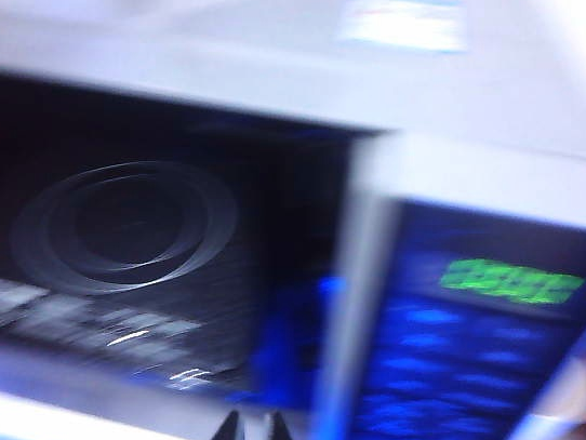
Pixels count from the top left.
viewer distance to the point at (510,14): 23.1 centimeters
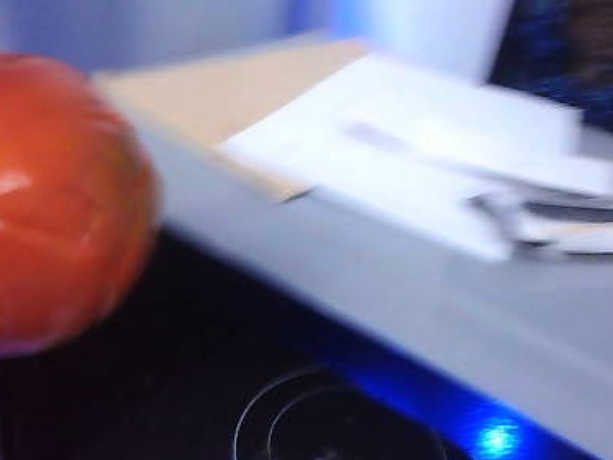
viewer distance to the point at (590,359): 23.7 centimeters
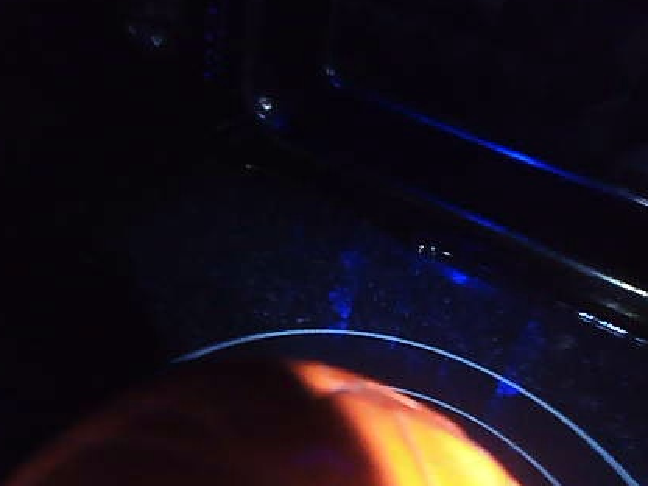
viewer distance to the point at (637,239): 26.4 centimeters
